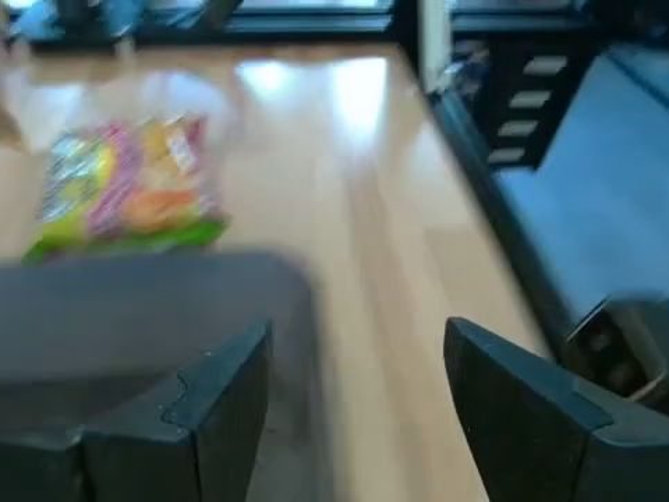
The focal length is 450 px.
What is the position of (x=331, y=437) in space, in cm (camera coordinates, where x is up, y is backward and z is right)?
(-9.1, -21.9, -0.2)

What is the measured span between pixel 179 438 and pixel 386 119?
0.401m

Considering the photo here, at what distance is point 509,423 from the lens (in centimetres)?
7.8

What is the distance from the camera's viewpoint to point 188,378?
71mm

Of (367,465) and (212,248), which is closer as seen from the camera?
(367,465)

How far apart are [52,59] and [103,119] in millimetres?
145

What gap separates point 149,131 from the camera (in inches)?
12.27

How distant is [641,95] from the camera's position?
7.582 ft

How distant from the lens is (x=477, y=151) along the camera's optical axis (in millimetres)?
388

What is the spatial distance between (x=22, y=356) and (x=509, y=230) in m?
0.309

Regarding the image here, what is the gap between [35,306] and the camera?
0.205m

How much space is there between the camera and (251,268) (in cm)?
20.8

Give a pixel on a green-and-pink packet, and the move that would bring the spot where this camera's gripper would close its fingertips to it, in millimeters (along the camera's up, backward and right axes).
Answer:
(130, 188), offset (59, -167, -133)

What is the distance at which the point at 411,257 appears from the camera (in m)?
0.302

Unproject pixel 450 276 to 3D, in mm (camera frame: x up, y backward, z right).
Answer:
(-17, -294, 74)

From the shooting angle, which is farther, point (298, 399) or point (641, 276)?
point (641, 276)

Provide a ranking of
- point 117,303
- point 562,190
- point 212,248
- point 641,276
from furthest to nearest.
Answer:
1. point 562,190
2. point 641,276
3. point 212,248
4. point 117,303

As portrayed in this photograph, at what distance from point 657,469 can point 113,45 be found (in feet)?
1.819
